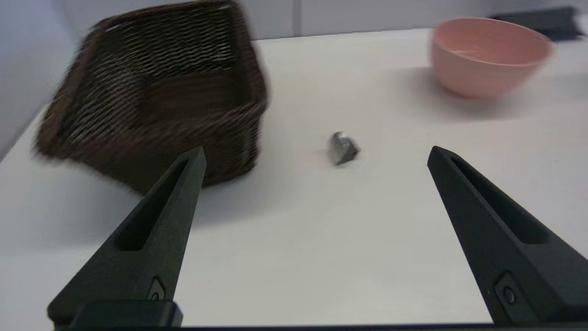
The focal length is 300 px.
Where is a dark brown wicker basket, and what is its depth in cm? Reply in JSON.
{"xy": [151, 96], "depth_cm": 44.5}
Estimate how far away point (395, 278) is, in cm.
25.3
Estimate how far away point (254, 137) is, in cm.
29.4
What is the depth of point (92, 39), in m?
0.369
